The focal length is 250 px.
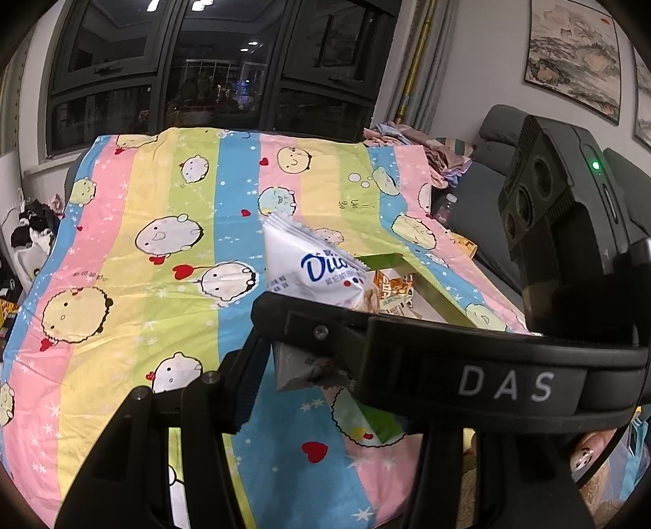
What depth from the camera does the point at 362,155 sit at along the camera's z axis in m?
0.761

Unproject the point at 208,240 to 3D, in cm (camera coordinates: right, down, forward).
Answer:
(-24.9, -5.1, 49.6)

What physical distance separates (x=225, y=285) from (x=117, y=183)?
16.67 inches

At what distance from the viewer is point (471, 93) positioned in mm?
1001

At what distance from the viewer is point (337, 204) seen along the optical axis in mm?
712

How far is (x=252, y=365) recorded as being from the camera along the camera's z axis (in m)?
0.083

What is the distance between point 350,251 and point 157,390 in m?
0.467

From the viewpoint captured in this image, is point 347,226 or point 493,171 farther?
point 493,171

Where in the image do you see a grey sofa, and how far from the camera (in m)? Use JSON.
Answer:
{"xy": [489, 170], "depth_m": 0.820}

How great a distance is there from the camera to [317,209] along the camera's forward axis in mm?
696

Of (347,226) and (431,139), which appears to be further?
(431,139)

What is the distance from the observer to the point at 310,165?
0.692 meters

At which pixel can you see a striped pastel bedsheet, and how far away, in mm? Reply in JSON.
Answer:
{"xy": [139, 252], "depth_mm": 408}

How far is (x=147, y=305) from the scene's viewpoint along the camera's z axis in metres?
0.319

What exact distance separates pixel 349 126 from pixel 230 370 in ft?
5.496

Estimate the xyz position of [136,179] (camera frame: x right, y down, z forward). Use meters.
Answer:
(-0.471, -0.213, 0.471)

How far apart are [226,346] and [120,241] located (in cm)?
37.1

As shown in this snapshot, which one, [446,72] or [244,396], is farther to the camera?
[446,72]

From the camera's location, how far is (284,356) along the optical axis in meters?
0.096
